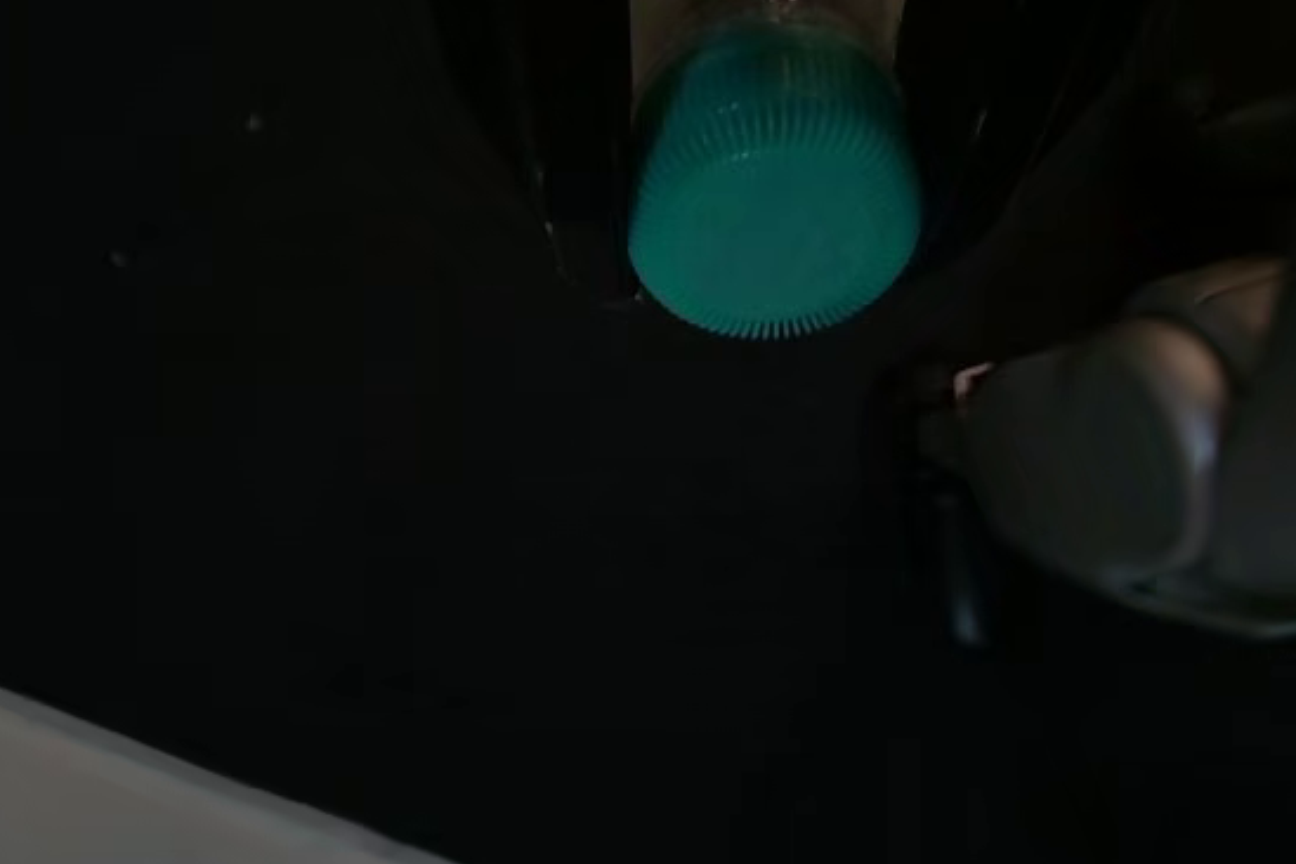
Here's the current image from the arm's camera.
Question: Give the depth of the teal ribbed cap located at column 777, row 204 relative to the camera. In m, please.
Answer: 0.079 m

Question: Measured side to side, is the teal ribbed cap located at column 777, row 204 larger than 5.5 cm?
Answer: no

